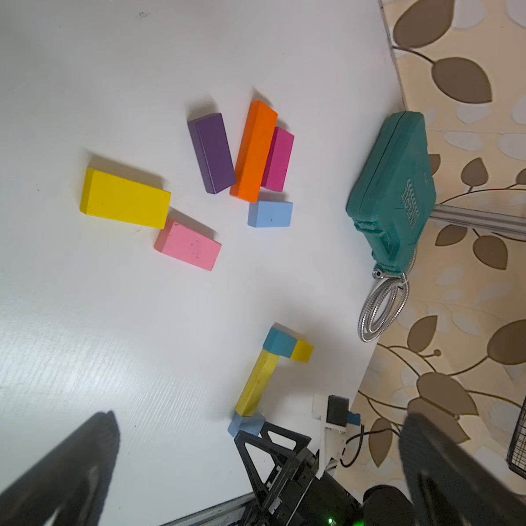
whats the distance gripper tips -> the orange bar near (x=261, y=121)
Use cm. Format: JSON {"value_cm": 26.5}
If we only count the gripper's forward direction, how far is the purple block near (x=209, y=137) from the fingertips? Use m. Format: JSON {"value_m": 0.210}
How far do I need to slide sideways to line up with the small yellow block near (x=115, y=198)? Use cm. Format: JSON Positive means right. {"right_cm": -10.4}
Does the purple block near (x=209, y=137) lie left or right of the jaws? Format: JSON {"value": "left"}
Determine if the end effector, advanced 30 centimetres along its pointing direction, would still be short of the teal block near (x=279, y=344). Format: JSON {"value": false}
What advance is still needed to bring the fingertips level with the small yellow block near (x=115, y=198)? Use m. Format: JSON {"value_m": 0.147}
